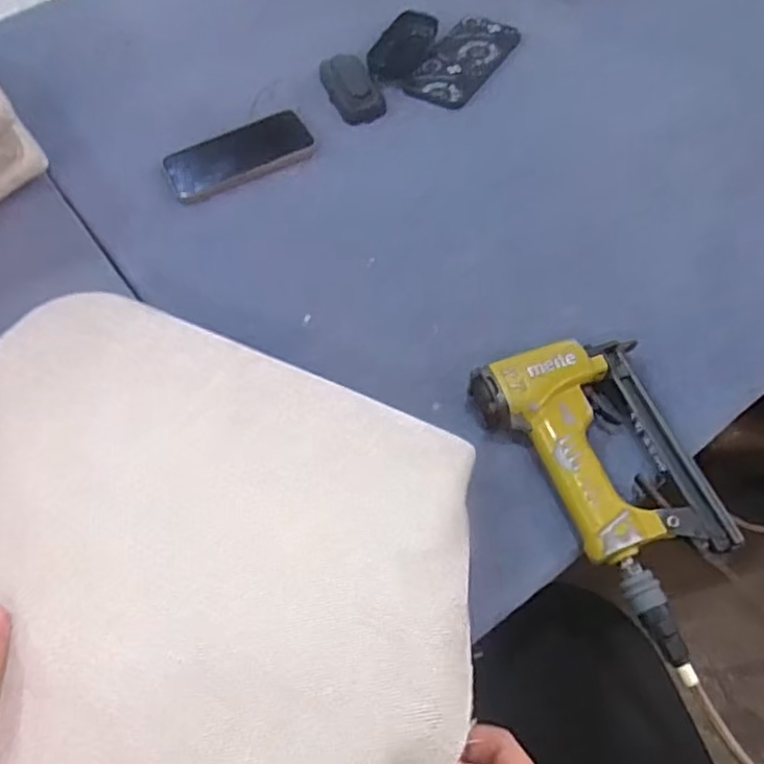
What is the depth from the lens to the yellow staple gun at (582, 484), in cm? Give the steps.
Opposite edges: (472, 372), (741, 543)
Real span across the view ≈ 23.9 cm
Apparent span = √((741 − 472)² + (543 − 372)²) = 319 px
Focal length ≈ 670 px
Distance from the camera = focal length × real span ÷ apparent span = 670 × 23.9 ÷ 319 = 50.2 cm
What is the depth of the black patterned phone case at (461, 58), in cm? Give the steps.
Opposite edges: (497, 22), (427, 102)
Real span across the view ≈ 12.9 cm
Apparent span = √((497 − 427)² + (102 − 22)²) = 106 px
Distance from the camera = focal length × real span ÷ apparent span = 670 × 12.9 ÷ 106 = 81.5 cm
